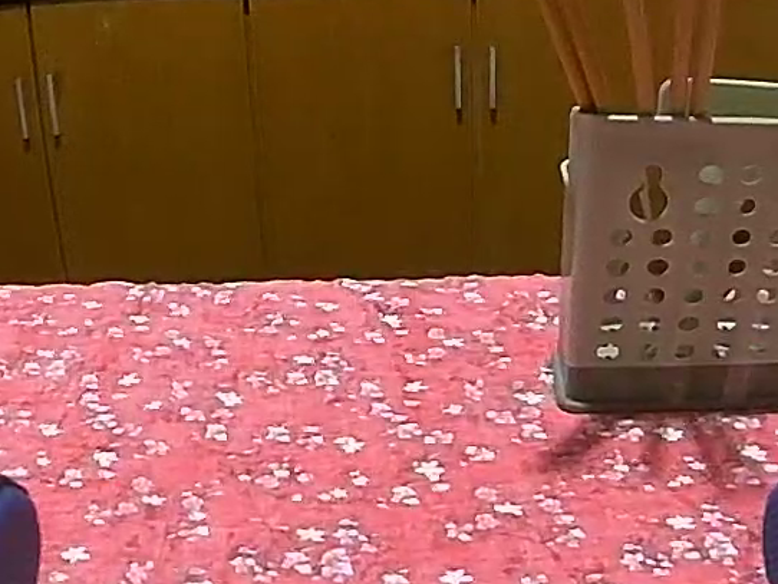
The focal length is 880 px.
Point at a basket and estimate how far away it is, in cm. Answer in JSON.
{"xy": [706, 233], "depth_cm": 35.8}
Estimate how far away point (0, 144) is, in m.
1.425
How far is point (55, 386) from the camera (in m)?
0.414
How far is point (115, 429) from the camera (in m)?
0.382
